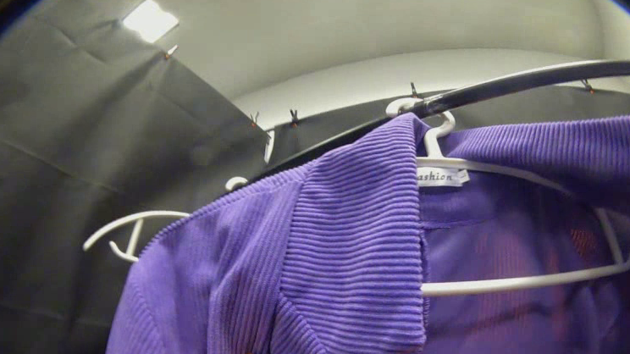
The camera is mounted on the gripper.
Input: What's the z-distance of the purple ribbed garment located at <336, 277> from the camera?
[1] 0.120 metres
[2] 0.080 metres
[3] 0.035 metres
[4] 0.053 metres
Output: 1
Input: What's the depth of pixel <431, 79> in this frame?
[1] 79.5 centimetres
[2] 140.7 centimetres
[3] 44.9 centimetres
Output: 2
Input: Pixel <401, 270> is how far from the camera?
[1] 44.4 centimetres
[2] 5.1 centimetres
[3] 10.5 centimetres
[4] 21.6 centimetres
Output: 3
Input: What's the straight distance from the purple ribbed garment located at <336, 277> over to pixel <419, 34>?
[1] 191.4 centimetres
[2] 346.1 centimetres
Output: 1
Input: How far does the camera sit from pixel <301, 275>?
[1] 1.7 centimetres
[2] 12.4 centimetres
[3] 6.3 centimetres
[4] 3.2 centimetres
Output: 2
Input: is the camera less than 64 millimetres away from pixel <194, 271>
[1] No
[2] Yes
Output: 1
